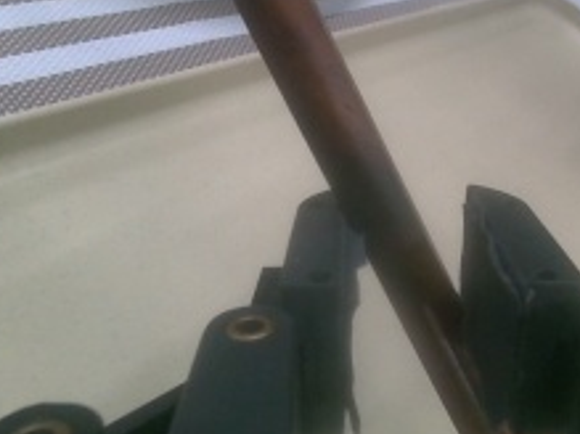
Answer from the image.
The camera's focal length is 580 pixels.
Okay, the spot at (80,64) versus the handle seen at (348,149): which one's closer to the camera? handle seen at (348,149)
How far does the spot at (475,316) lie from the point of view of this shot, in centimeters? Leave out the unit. 8.9
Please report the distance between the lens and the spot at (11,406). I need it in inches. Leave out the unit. 5.0
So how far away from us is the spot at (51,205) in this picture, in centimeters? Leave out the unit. 15.8
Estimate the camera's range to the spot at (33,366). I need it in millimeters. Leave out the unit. 134
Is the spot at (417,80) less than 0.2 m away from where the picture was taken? No
